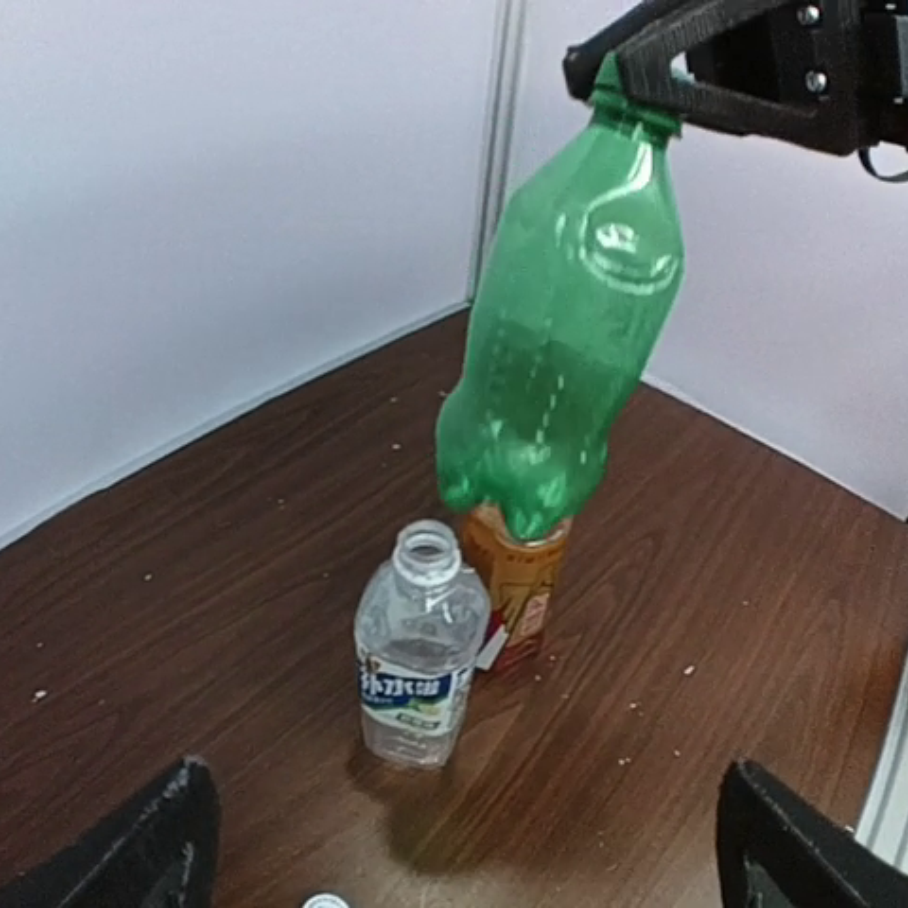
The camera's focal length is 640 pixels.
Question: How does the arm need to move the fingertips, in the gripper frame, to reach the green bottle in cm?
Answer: right by 3.3; up by 7.0; forward by 11.7

